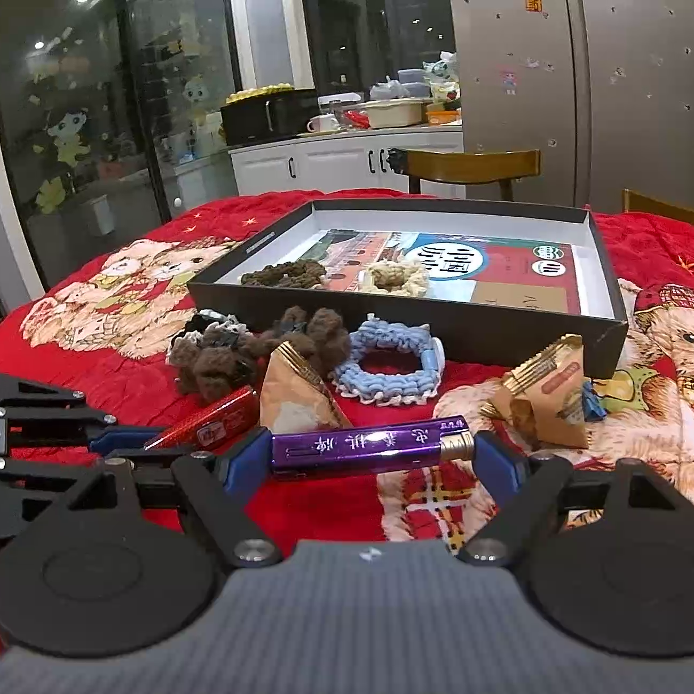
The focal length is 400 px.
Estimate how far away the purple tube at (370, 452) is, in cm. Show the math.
Actual span ≈ 1.7 cm
Edge pixels: (368, 427), (373, 473)
Apparent span = √((373 - 368)² + (473 - 427)²) = 46 px
Distance = focal length · actual span / apparent span = 400 · 1.7 / 46 = 14.8 cm
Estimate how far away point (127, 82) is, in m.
1.396
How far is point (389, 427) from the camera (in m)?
0.144
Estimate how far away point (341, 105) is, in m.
1.919
